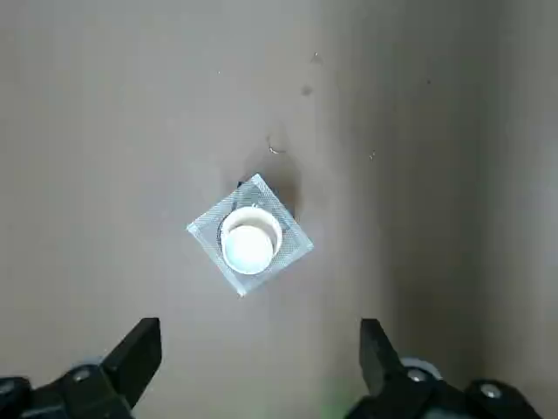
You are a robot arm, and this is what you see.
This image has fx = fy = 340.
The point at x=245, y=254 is 15cm above the table.
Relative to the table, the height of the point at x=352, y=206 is 0cm.
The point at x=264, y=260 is 15cm above the table.
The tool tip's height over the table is 43cm.
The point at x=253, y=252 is 15cm above the table.
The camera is 57cm above the table.
